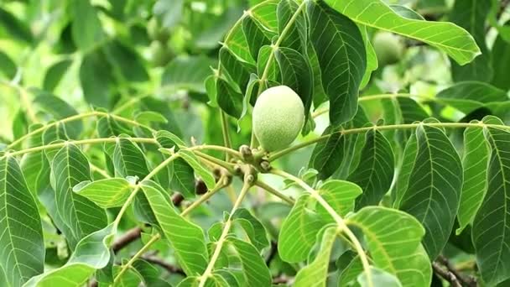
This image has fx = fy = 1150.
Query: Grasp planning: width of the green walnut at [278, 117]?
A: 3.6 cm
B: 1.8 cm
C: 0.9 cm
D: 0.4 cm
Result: A: 3.6 cm
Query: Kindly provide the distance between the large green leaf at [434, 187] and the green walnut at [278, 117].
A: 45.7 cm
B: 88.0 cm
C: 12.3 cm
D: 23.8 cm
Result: C: 12.3 cm
